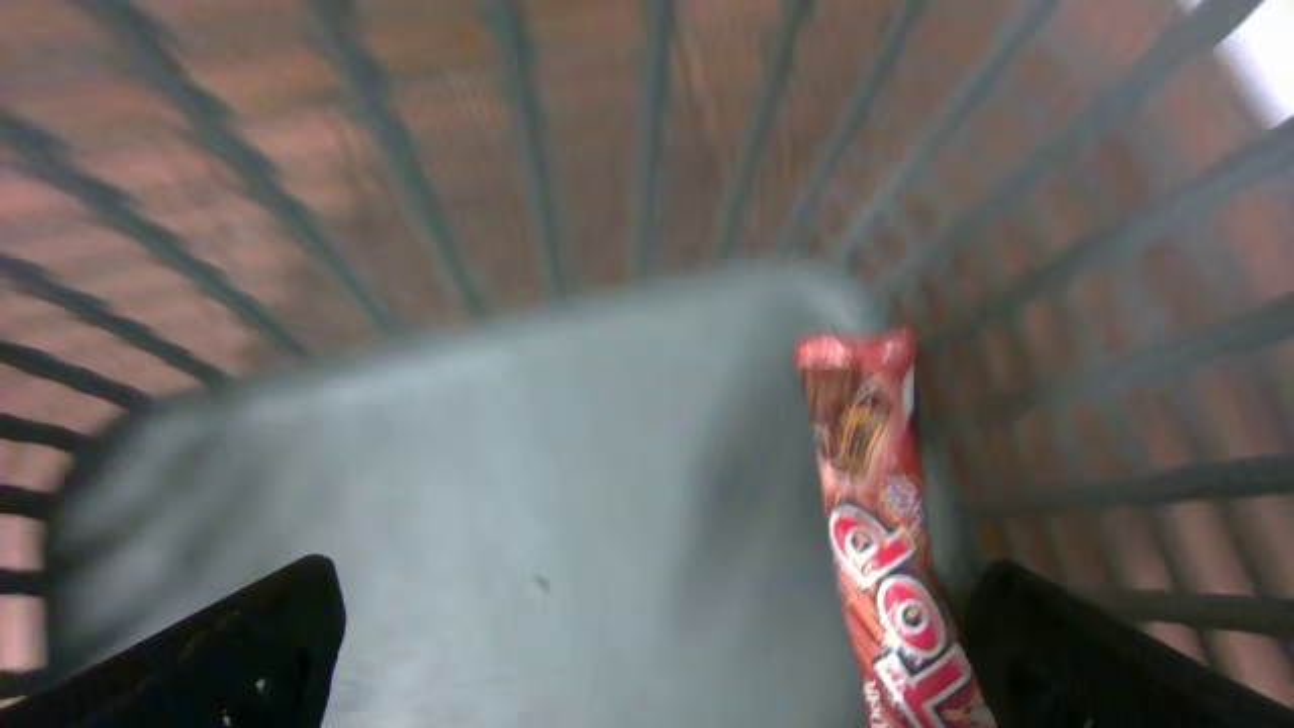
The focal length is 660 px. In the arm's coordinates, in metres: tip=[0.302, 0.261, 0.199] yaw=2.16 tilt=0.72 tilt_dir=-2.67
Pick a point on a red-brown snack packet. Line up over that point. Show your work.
Red-brown snack packet: at (856, 367)
Going straight down, the gripper lands at: (602, 558)
Offset right in the picture ≈ 0.107 m
Offset up in the picture ≈ 0.080 m
Picture right, in the arm's axes = (cos(yaw), sin(yaw)) = (cos(2.16), sin(2.16)) = (-0.556, 0.831)
Picture up, in the arm's axes = (-sin(yaw), cos(yaw)) = (-0.831, -0.556)
Move = offset right × picture right + offset up × picture up = 0.107 × (-0.556, 0.831) + 0.080 × (-0.831, -0.556) = (-0.126, 0.044) m
Goal = tip + move = (0.302, 0.261) + (-0.126, 0.044) = (0.176, 0.305) m
Distance to move = √((-0.126)² + 0.044²) = 0.133 m
Lined up before moving (within 0.02 m)? 0.133 ≥ 0.02, so no
